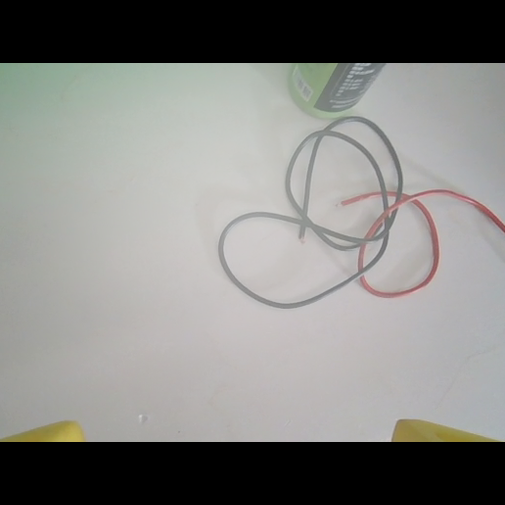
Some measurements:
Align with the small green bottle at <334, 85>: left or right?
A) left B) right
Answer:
B
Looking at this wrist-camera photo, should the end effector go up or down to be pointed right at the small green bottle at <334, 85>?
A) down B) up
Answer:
B
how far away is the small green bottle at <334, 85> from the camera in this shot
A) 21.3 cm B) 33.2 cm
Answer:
A
